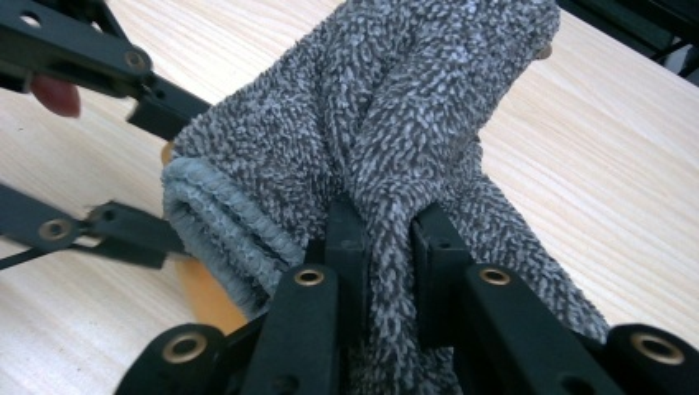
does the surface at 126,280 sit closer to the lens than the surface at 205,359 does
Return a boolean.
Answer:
False
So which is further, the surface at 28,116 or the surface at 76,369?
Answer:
The surface at 28,116 lies farther out.
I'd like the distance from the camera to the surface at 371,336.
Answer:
Looks like 79 millimetres.
